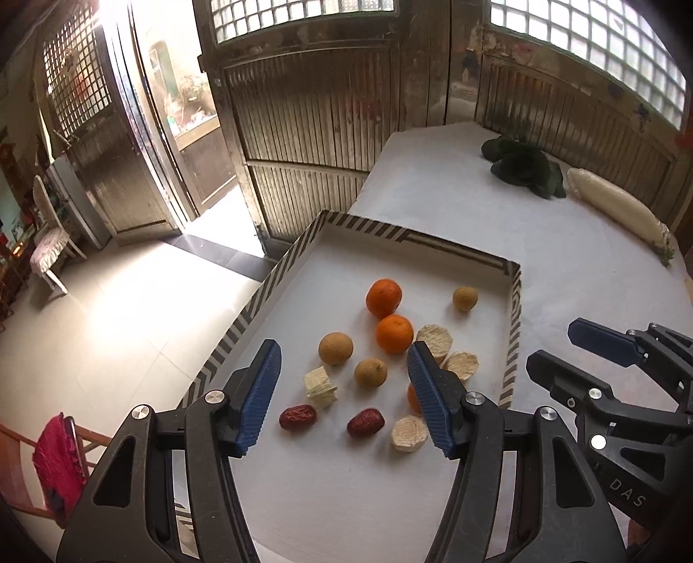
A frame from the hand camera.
3D dist point x=349, y=497 to point x=347, y=111 (cm): 83
point x=347, y=111 observed depth (cm): 66
camera depth of point x=330, y=472 (cm): 16
nearer to lens (point x=331, y=147 / point x=179, y=281): point x=331, y=147
point x=349, y=497 distance from viewpoint (cm): 15
farther target (point x=553, y=266, point x=510, y=106): point x=510, y=106
